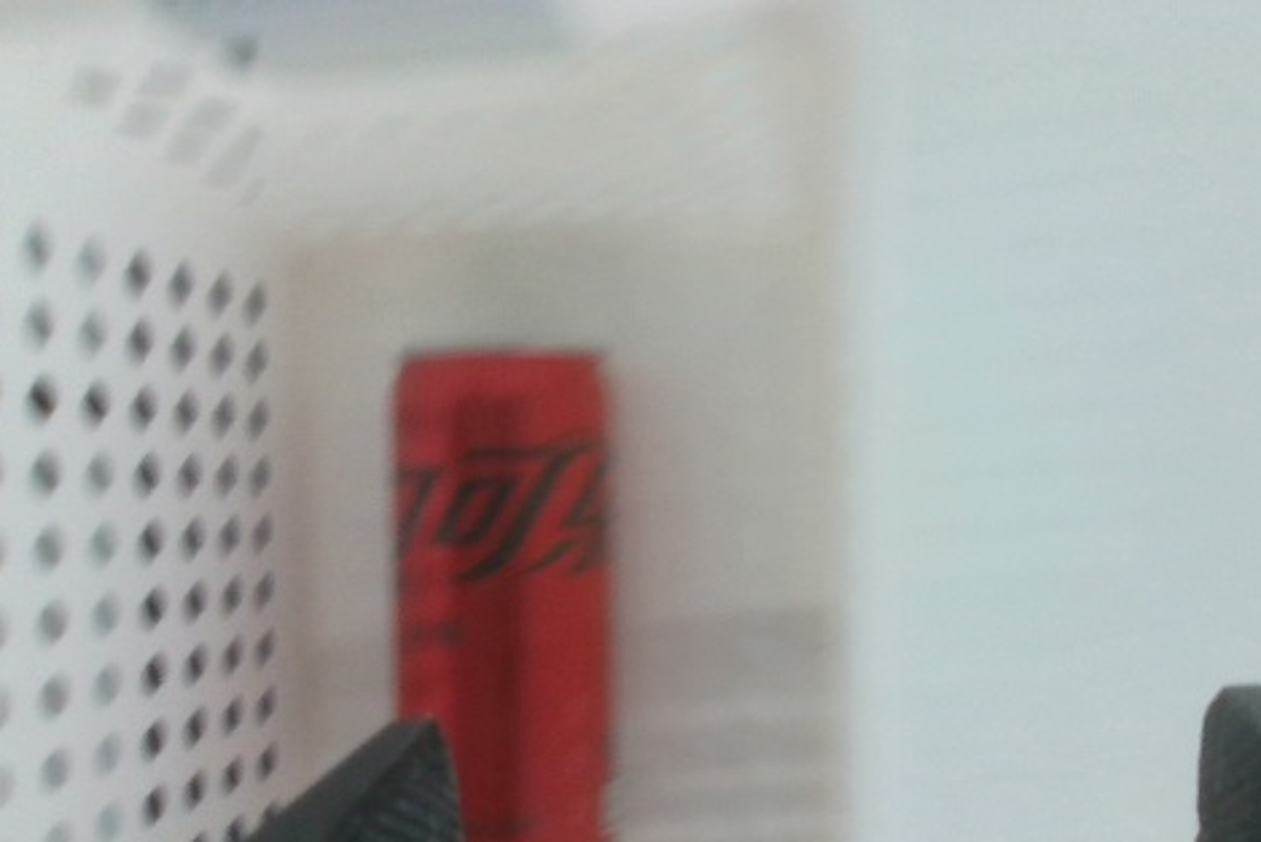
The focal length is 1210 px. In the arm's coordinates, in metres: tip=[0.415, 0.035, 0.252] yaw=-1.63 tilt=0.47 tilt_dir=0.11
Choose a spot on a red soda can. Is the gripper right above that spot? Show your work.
Red soda can: pixel (498, 412)
Where the gripper would land: (899, 645)
Error right in the picture ≈ -0.086 m
Error up in the picture ≈ 0.061 m
Picture right, in the arm's axes = (cos(yaw), sin(yaw)) = (cos(-1.63), sin(-1.63)) = (-0.059, -0.998)
Picture up, in the arm's axes = (-sin(yaw), cos(yaw)) = (0.998, -0.059)
Move = error right · picture right + error up · picture up = -0.086 · (-0.059, -0.998) + 0.061 · (0.998, -0.059) = (0.066, 0.082) m
Target = tip + move = (0.415, 0.035) + (0.066, 0.082) = (0.481, 0.117) m
Length of the move = √(0.066² + 0.082²) = 0.105 m
Lined up (within 0.02 m)? 0.105 ≥ 0.02, so no
